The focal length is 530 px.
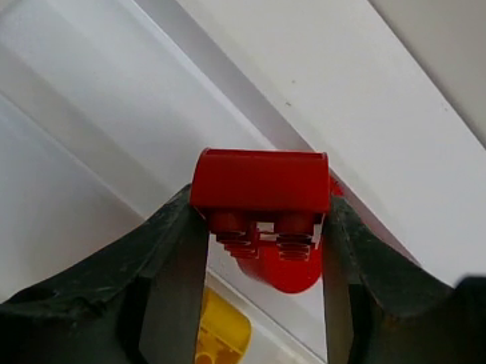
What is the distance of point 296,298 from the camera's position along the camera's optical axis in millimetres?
297

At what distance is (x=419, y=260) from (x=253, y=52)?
185 mm

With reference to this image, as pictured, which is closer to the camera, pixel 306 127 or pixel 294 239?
pixel 294 239

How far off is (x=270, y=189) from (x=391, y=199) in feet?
0.752

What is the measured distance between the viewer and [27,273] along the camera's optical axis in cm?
23.9

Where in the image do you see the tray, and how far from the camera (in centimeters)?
(260, 19), 28.7 centimeters

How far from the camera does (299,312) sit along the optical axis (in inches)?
11.77

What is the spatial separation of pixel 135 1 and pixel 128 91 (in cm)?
4.3

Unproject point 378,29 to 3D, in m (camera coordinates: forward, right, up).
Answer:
(0.329, 0.088, 0.099)

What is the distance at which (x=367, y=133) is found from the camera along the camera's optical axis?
328 mm

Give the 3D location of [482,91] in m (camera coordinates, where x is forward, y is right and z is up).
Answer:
(0.332, 0.159, 0.060)

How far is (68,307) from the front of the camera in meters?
0.067

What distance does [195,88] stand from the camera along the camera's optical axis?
26.9 centimetres

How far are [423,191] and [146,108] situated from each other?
0.201 meters

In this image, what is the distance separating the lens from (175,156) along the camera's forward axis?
266mm

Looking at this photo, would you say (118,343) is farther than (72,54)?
No

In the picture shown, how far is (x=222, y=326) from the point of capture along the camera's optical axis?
10.33 inches

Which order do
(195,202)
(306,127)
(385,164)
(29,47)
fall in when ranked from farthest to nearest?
(385,164) > (306,127) > (29,47) > (195,202)
